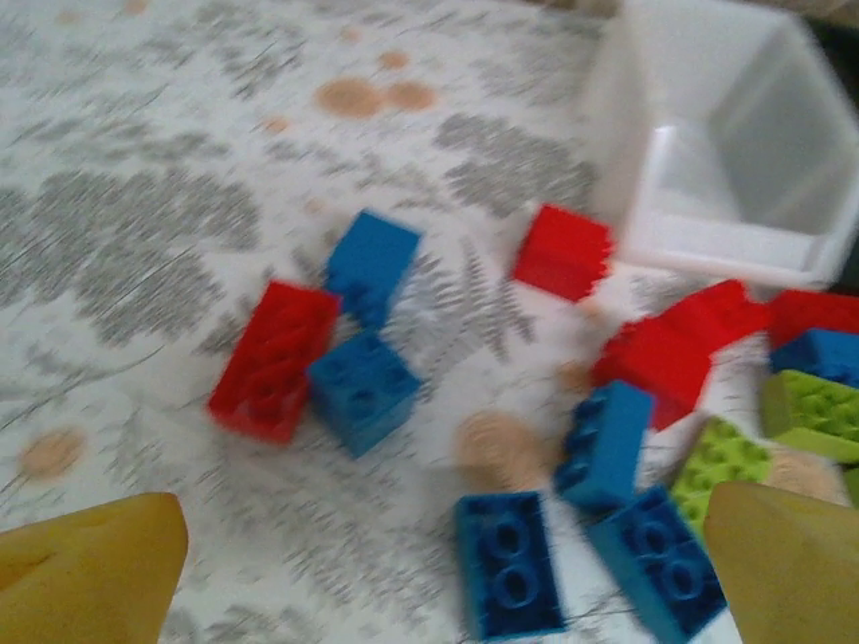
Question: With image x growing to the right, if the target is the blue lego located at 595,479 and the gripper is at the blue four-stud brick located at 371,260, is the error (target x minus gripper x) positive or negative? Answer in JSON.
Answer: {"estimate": "positive"}

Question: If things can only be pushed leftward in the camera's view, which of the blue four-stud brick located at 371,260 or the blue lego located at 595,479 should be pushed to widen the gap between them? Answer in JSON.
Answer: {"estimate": "the blue four-stud brick"}

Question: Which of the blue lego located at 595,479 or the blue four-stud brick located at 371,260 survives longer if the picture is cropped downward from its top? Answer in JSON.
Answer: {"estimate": "the blue lego"}

